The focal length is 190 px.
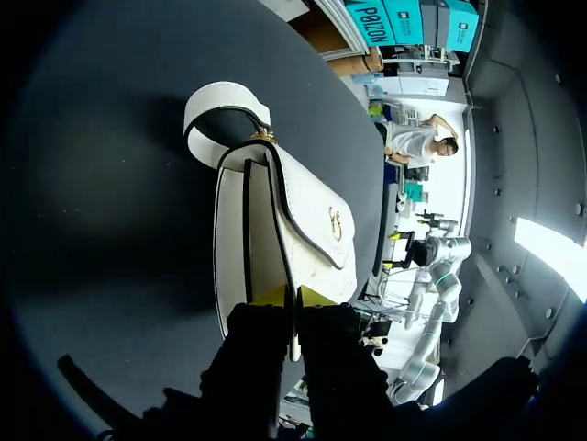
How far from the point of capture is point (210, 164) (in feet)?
0.436

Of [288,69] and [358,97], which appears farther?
[358,97]

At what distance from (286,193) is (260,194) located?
20 millimetres

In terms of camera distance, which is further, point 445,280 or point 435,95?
point 435,95

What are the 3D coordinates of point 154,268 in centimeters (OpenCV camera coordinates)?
(-9.5, 3.4, 10.5)

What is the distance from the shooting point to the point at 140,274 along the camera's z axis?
0.096m

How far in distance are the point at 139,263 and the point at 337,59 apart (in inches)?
46.46

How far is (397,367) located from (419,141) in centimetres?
581.2

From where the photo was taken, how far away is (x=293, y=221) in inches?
4.00

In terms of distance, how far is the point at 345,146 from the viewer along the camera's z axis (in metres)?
0.370

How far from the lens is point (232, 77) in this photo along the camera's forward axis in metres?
0.133

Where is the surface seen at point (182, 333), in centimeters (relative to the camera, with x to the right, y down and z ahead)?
(-9.3, 9.7, 12.3)

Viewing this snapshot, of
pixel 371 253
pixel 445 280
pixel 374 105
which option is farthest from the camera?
pixel 374 105

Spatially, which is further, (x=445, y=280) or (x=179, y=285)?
(x=445, y=280)

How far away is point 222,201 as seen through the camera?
0.421ft

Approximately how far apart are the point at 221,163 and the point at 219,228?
4.5cm

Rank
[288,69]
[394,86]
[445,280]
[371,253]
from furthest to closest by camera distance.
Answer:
1. [394,86]
2. [371,253]
3. [445,280]
4. [288,69]

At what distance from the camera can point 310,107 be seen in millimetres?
244

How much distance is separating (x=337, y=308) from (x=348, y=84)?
3.675m

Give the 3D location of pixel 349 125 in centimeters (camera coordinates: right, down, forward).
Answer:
(12.8, -21.0, 38.9)

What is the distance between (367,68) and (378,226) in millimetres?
858

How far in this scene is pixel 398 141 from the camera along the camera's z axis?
5.120ft

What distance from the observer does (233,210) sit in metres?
0.128
